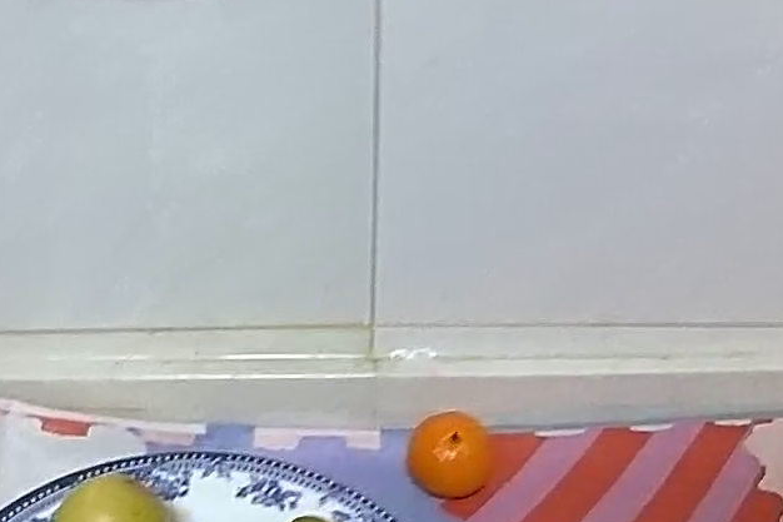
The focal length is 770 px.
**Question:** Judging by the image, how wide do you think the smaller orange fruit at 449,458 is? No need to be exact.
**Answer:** 4 cm

